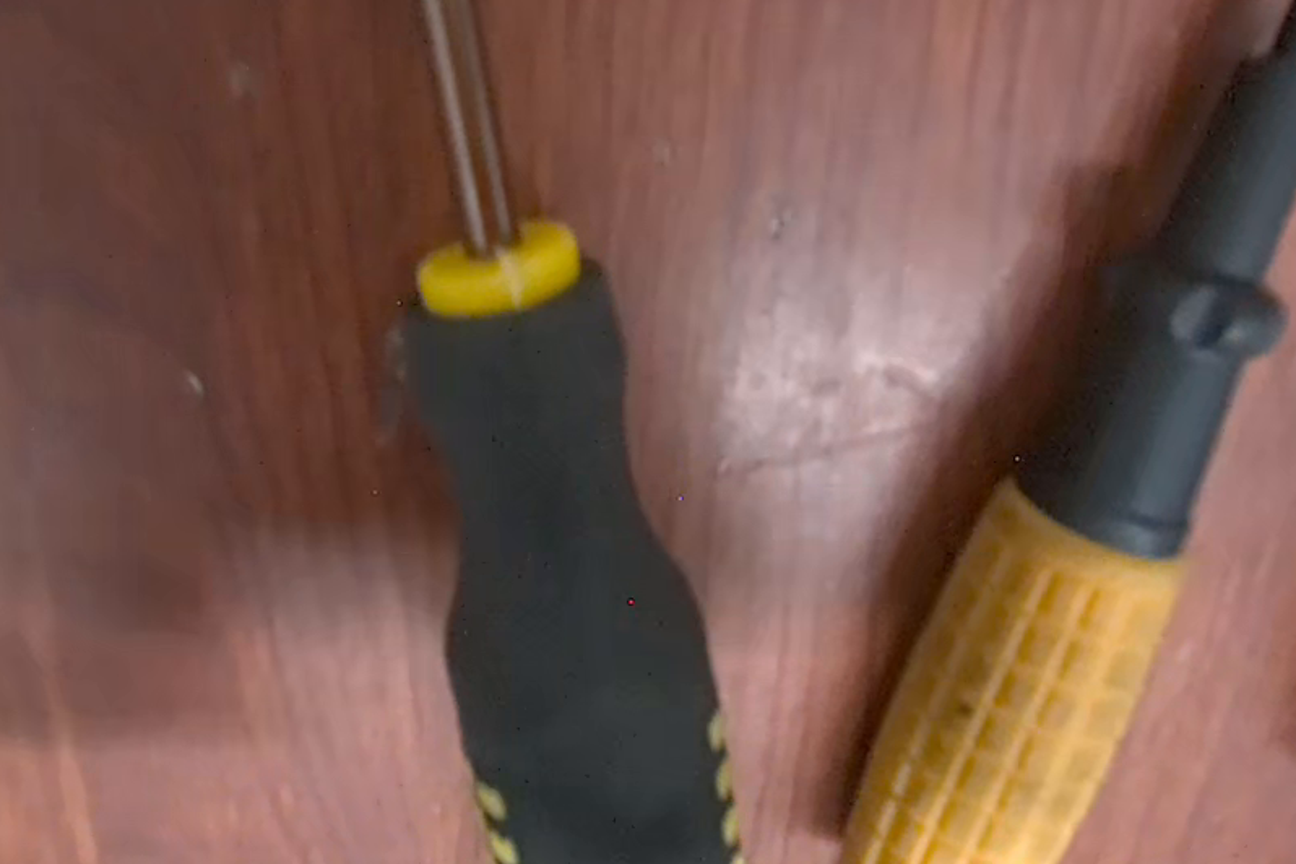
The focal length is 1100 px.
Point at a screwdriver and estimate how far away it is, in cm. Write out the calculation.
Location: (577, 661)
Opposite edges: (403, 325), (606, 282)
Size in pixels = sqrt((606 - 403)^2 + (325 - 282)^2) = 208 px
Real size: about 1.8 cm
Depth = focal length * real size / size in pixels = 1100 * 1.8 / 208 = 9.5 cm
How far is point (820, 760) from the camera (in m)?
0.136
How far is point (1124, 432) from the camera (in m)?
0.104
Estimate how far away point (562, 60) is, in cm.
9.5
